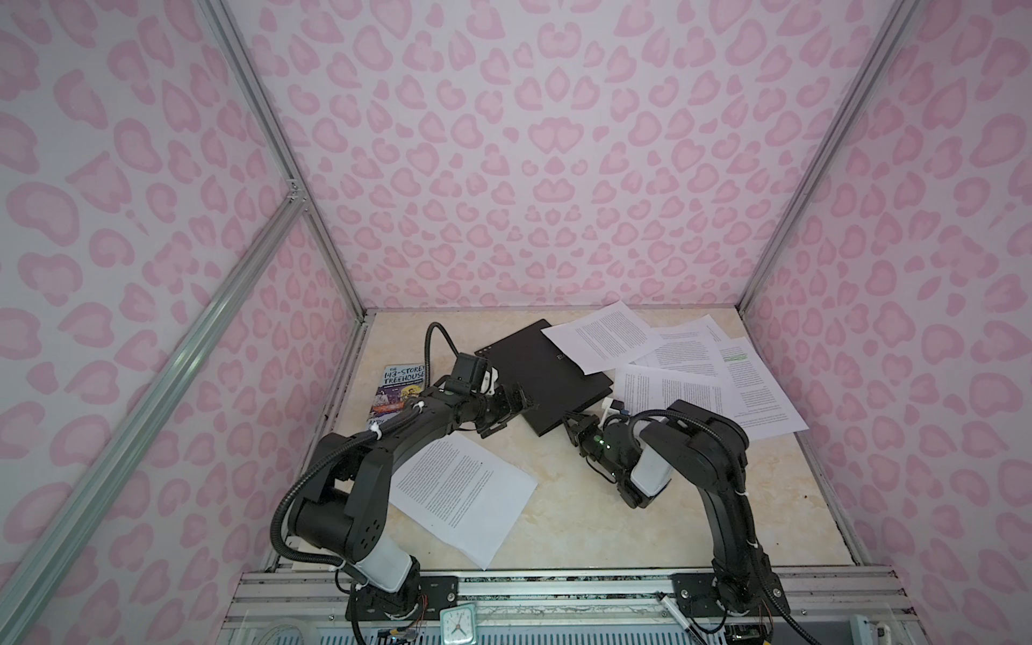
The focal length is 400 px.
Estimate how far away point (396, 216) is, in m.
1.028
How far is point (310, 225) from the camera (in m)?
1.000
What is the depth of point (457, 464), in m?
0.922
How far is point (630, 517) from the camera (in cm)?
84.4
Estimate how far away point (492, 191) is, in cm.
98.4
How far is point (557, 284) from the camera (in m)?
1.205
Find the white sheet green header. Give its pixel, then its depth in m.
(759, 396), 1.030 m
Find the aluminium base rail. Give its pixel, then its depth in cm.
(285, 603), 76.3 cm
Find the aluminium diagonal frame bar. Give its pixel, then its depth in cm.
(160, 380), 59.5 cm
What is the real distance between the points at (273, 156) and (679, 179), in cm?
91.9
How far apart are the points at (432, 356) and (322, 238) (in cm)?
54.4
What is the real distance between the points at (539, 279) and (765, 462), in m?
0.737
